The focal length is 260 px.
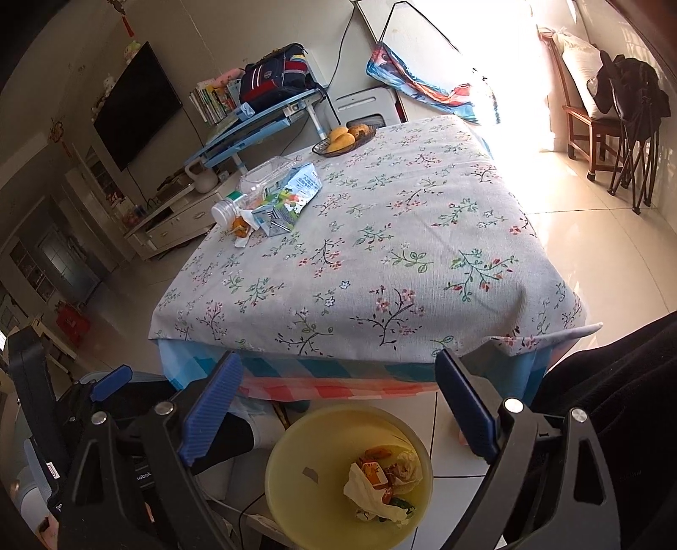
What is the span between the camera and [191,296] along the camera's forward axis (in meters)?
0.307

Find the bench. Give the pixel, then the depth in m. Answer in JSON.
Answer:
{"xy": [381, 262], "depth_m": 0.209}

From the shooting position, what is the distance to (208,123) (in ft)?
4.060

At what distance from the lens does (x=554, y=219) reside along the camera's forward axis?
0.674m

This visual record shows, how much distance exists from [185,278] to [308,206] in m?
0.221

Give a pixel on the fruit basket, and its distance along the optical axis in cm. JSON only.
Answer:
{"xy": [345, 138], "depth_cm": 45.3}

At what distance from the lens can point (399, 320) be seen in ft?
0.599

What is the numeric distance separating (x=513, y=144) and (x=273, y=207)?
131.9 cm

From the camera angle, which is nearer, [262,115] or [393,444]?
[393,444]

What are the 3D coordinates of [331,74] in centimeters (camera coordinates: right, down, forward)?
(-3.9, -116.2, 110.0)

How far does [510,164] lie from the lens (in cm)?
97.8

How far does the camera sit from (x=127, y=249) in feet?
9.018

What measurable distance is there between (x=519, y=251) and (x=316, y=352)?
185mm

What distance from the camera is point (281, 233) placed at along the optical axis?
0.326 m

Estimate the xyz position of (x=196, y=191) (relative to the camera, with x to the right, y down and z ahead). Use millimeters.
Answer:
(-985, -637, 1522)

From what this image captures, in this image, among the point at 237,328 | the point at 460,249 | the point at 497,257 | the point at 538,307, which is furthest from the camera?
the point at 237,328

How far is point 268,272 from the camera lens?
0.890 feet

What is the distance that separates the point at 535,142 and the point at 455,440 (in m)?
1.392

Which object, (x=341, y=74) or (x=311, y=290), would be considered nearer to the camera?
(x=311, y=290)

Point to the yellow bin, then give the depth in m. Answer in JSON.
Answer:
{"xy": [296, 478], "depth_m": 0.311}
